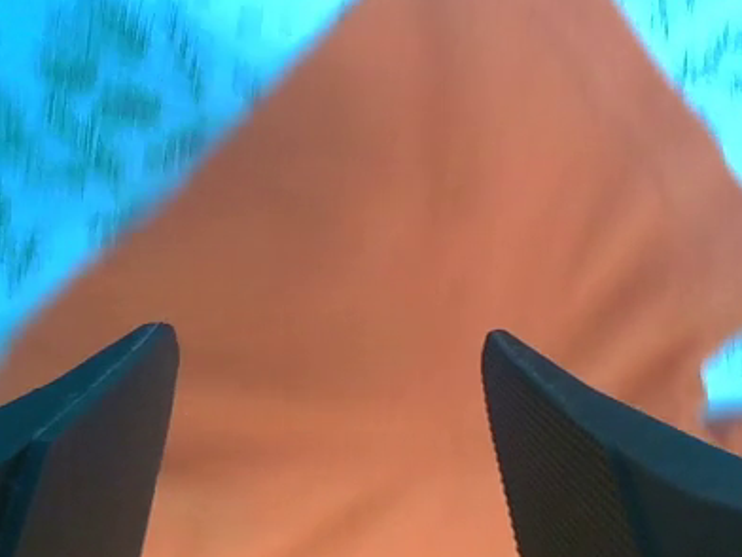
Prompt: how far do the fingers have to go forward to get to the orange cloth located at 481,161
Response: approx. 6.7 cm

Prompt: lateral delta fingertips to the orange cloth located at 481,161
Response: right by 4.2 cm

